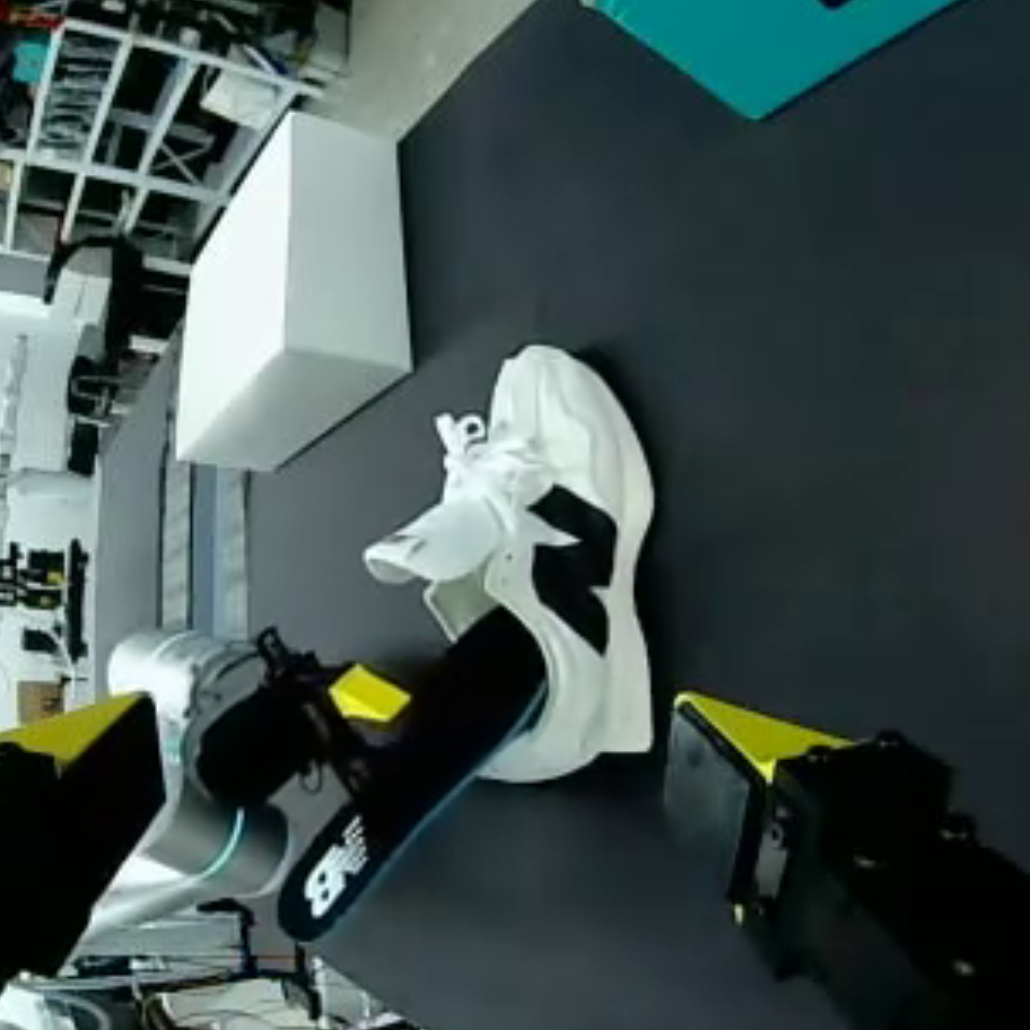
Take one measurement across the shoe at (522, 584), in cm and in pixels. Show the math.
True size ≈ 15.0 cm
Edge pixels: (444, 628), (651, 513)
Apparent size = √((651 - 444)² + (628 - 513)²) = 237 px
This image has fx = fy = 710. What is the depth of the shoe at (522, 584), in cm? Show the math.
Depth = focal length · true size / apparent size = 710 · 15.0 / 237 = 44.9 cm
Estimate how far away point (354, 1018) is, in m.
1.653
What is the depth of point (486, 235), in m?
0.631
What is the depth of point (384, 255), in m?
0.735
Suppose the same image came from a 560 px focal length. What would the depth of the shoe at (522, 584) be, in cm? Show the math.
Depth = focal length · true size / apparent size = 560 · 15.0 / 237 = 35.4 cm
